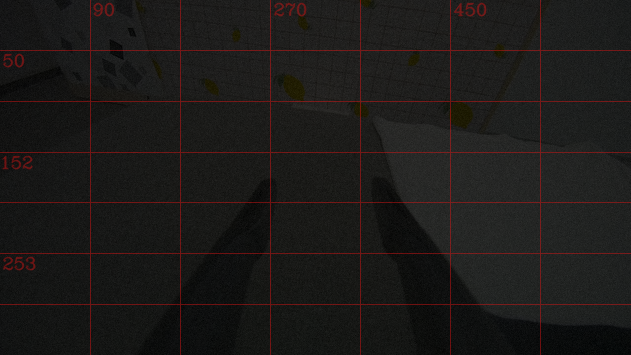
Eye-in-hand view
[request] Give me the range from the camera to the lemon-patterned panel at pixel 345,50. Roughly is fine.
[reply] 750 millimetres
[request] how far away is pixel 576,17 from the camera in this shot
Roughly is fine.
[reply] 685 millimetres
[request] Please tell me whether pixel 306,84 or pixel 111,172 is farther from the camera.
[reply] pixel 306,84
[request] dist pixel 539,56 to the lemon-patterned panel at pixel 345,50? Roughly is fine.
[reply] 646 millimetres
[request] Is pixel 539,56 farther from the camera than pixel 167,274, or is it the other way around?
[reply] pixel 539,56
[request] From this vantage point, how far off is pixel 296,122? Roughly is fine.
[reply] 350 millimetres
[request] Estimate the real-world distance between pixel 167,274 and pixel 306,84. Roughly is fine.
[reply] 772 millimetres
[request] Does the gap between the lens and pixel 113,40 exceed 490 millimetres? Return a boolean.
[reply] true
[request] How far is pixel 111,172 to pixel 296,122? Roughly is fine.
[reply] 223 millimetres
